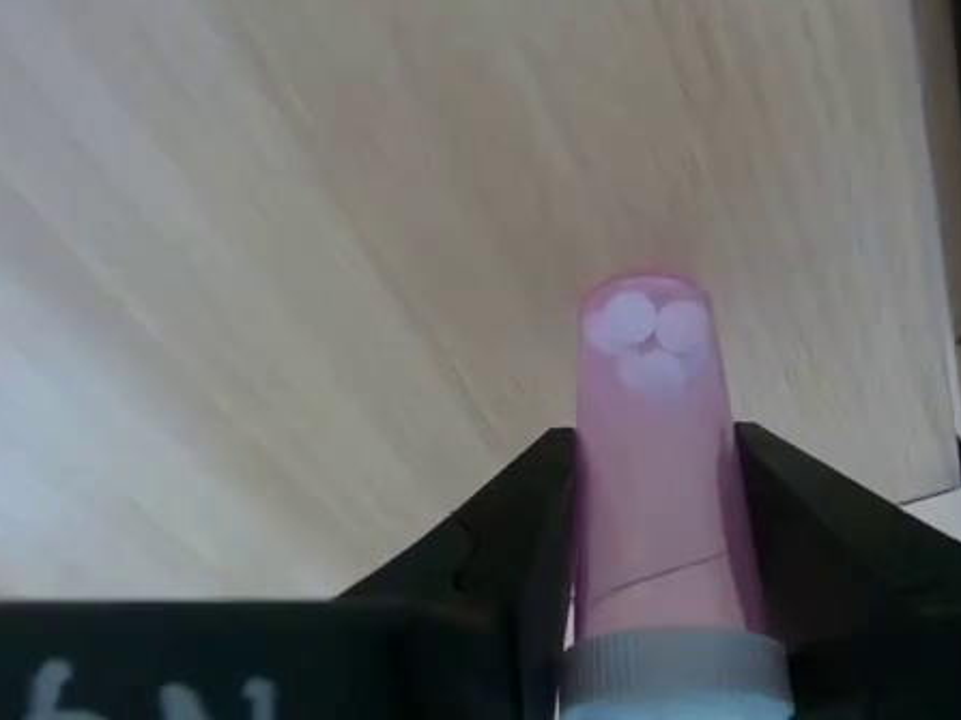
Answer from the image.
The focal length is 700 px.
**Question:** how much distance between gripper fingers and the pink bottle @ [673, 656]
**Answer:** 4.0cm.

